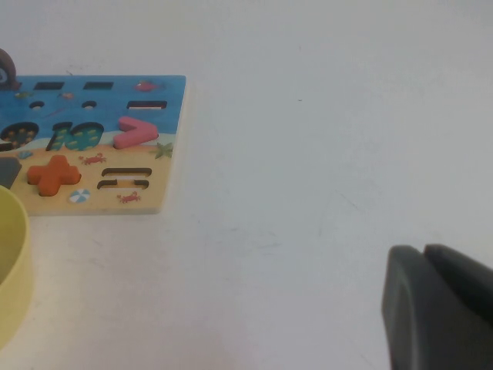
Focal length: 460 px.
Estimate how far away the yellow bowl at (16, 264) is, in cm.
24.7
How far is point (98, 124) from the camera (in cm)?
37.8
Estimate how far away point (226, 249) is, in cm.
28.1
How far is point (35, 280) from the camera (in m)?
0.265
